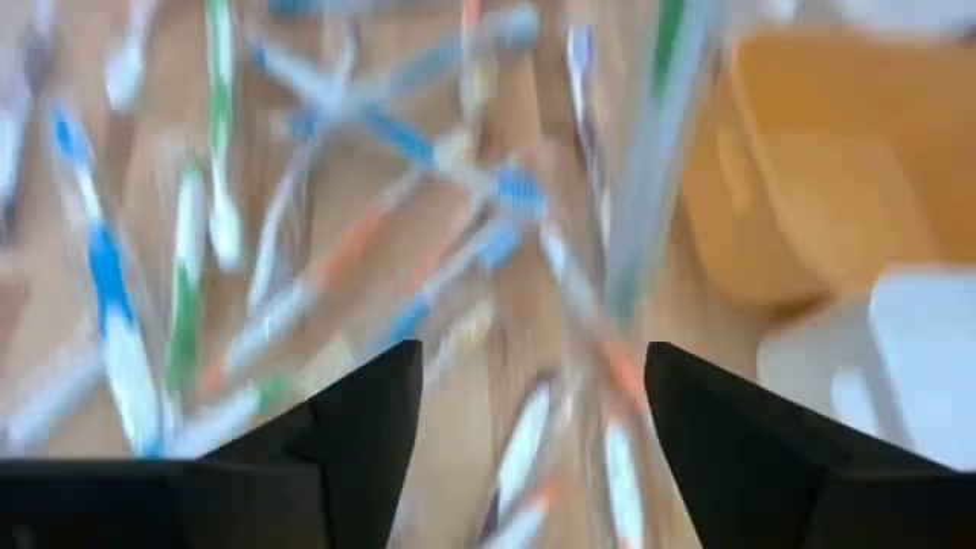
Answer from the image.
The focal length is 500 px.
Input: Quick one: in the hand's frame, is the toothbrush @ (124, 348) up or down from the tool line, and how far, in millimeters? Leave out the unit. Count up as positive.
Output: -42
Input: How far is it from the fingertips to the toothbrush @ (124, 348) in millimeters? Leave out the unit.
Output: 184
